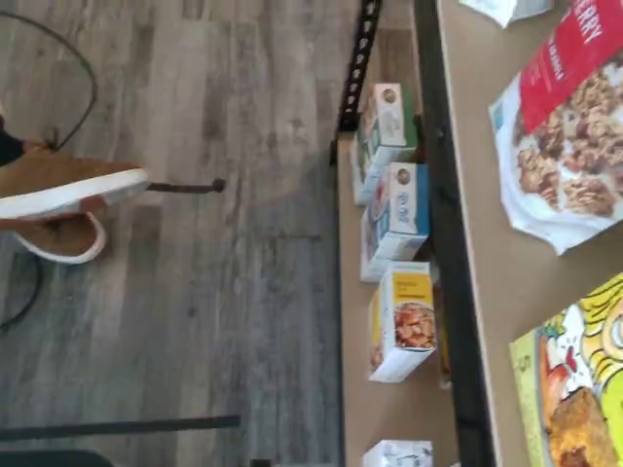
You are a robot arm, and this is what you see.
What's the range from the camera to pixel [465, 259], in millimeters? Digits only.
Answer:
380
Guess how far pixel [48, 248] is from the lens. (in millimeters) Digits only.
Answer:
1068
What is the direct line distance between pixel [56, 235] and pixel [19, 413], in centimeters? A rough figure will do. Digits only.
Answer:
31
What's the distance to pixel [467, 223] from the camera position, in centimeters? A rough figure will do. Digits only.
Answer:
38
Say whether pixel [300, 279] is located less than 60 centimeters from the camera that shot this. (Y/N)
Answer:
N
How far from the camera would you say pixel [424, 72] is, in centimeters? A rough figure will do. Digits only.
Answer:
49
